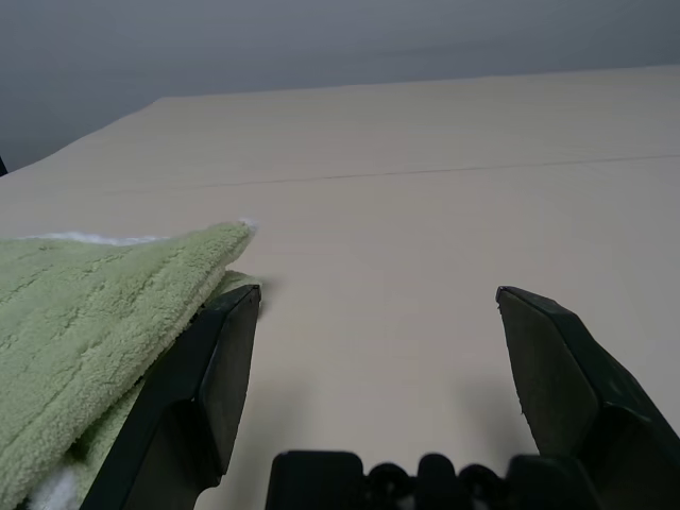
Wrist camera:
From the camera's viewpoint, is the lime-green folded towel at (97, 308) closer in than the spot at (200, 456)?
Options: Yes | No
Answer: No
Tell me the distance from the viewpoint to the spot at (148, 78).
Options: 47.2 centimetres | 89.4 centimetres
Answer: 89.4 centimetres
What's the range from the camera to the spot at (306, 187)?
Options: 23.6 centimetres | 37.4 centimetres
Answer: 37.4 centimetres
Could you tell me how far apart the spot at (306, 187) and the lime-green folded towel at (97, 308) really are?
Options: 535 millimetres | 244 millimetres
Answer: 244 millimetres
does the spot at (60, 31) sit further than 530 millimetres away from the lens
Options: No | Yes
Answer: Yes
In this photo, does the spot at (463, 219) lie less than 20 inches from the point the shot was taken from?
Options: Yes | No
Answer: Yes
